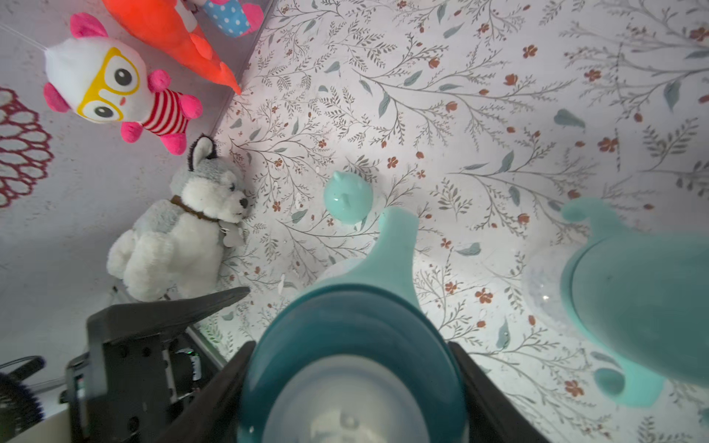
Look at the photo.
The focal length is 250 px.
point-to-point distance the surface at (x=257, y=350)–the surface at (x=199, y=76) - 584 millimeters
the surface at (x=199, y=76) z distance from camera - 494 millimeters
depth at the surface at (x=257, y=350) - 74 millimeters
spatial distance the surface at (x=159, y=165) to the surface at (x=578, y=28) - 761 millimeters
